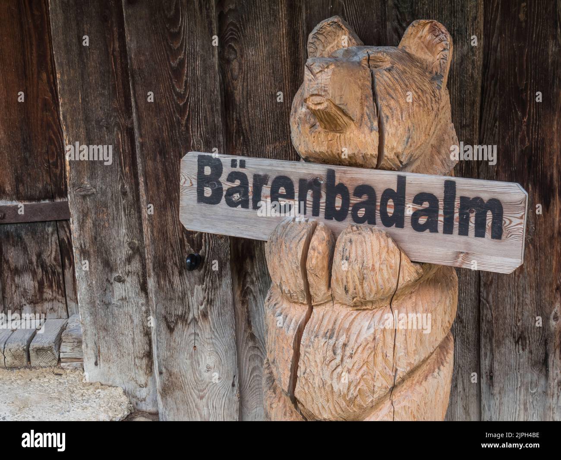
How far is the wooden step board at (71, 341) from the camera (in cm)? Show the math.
Opposite edges: (70, 316), (73, 368)
True size ≈ 28.2 cm
Apparent size = √((73 - 70)² + (368 - 316)²) = 52 px
Focal length ≈ 540 px
Distance = focal length × true size / apparent size = 540 × 28.2 / 52 = 292.8 cm
